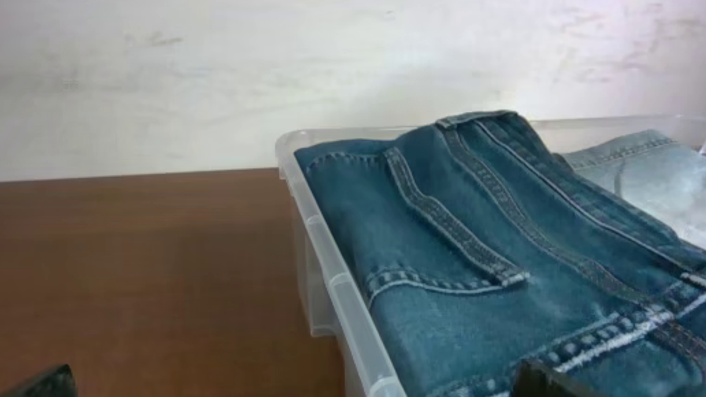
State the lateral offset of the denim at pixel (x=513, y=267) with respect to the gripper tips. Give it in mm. right: 104
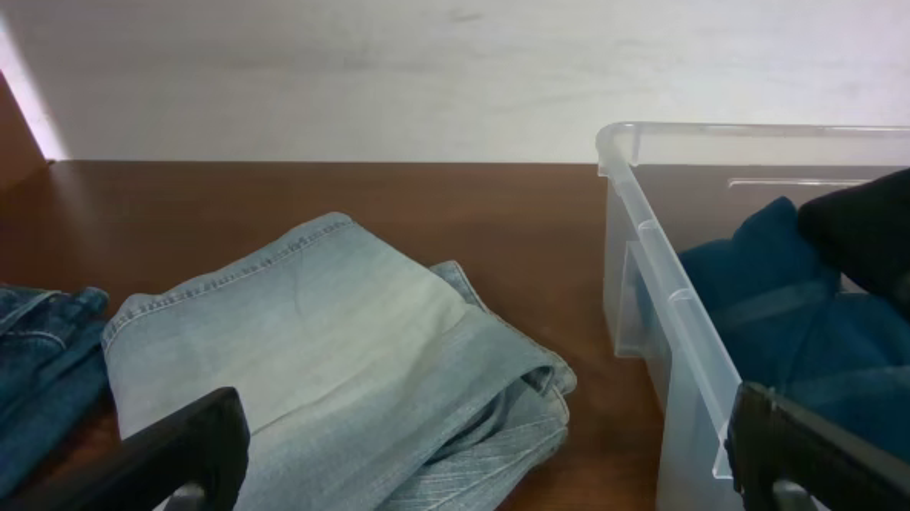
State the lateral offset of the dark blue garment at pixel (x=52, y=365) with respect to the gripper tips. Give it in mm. left: 249
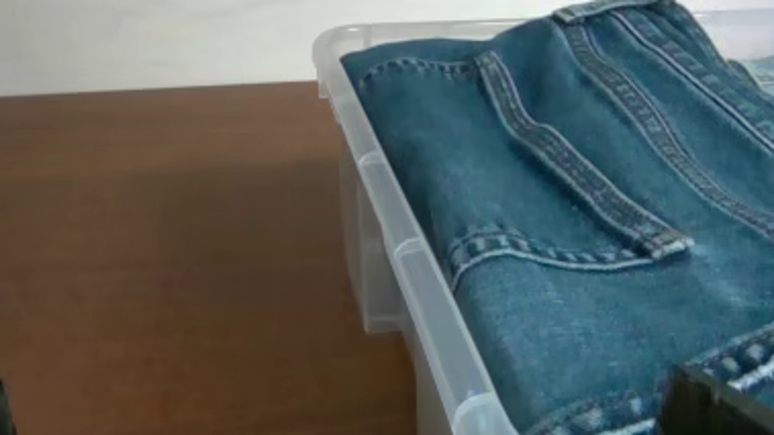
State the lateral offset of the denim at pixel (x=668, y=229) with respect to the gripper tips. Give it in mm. right: 106
